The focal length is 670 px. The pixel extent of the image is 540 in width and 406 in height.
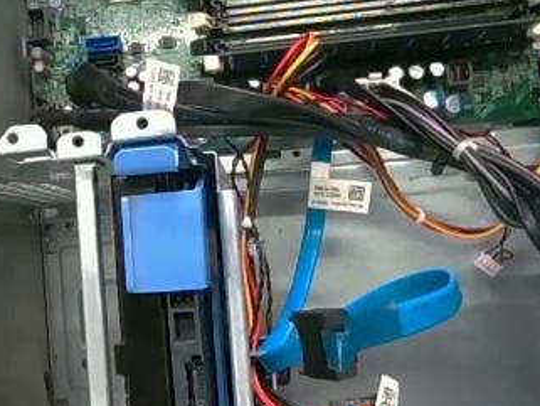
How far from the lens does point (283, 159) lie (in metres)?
0.33

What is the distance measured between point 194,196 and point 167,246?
15 mm

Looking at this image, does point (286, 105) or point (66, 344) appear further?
point (66, 344)

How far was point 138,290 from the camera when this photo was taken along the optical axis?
17.2 cm

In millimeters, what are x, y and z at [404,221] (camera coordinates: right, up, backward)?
(63, -9, -332)

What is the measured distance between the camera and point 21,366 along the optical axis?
0.887 feet

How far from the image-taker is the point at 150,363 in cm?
17.6

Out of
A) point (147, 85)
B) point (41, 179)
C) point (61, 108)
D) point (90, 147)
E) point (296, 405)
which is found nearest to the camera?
point (90, 147)

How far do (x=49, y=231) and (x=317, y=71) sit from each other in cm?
15.1

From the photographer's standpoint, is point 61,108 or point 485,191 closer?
point 485,191

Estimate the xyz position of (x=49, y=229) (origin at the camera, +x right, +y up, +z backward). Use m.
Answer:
(-0.111, -0.014, -0.325)

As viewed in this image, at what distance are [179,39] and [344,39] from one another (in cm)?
7.8

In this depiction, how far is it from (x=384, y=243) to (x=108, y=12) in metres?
0.17

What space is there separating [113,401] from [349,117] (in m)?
0.14

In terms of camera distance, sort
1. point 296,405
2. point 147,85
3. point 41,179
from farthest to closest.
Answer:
point 296,405 > point 147,85 > point 41,179

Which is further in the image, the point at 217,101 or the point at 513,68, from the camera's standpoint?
the point at 513,68

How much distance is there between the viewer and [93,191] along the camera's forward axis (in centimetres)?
17.6

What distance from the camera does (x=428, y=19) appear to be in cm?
31.4

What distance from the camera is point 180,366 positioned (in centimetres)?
17.6

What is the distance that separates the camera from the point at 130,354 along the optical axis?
176 mm

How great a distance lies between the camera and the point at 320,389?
0.33m

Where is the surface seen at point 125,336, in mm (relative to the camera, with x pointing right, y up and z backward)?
(-39, -36, -176)

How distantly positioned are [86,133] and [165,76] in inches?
2.82
